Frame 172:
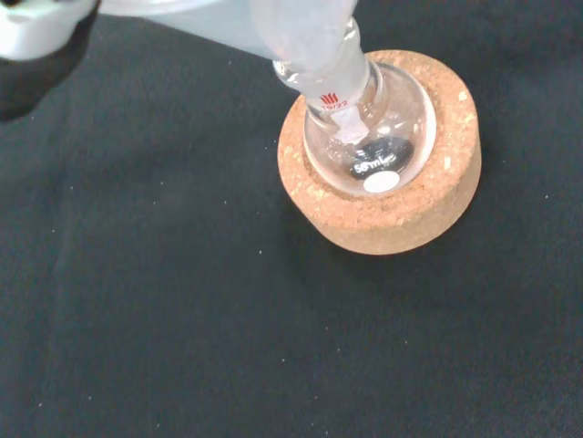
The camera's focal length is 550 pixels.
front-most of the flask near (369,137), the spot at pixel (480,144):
the flask near (369,137)
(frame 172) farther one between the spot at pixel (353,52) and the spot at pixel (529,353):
the spot at pixel (529,353)
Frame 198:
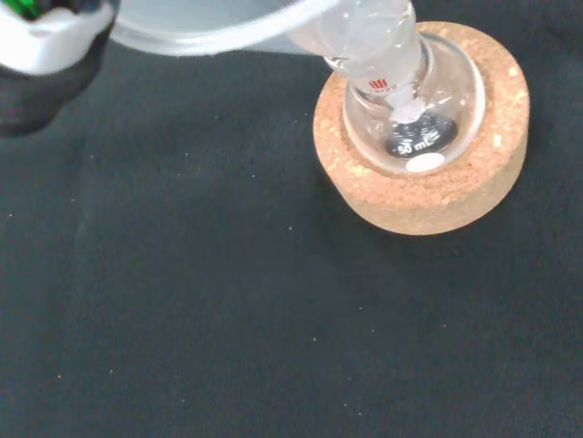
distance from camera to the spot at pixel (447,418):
0.192 m
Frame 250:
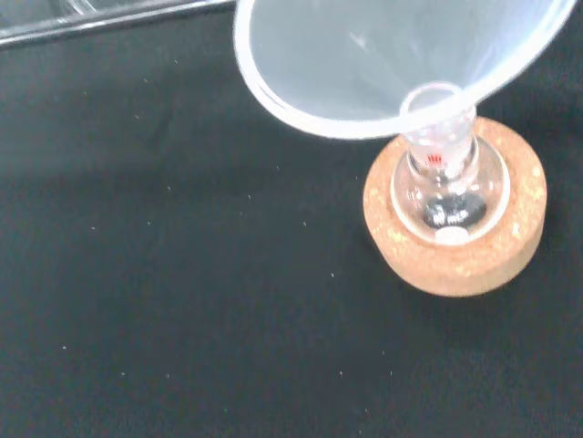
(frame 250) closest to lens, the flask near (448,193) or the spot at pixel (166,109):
the flask near (448,193)
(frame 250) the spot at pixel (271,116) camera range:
0.335 m
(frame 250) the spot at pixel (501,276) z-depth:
0.240 m
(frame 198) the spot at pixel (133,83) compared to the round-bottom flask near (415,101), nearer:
the round-bottom flask near (415,101)
